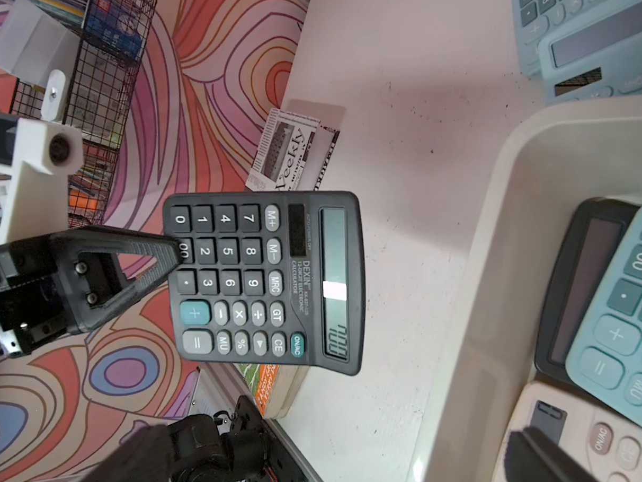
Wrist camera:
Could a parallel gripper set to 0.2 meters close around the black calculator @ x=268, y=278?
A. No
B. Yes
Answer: B
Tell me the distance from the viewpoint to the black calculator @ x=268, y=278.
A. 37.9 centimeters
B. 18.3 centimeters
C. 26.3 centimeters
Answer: C
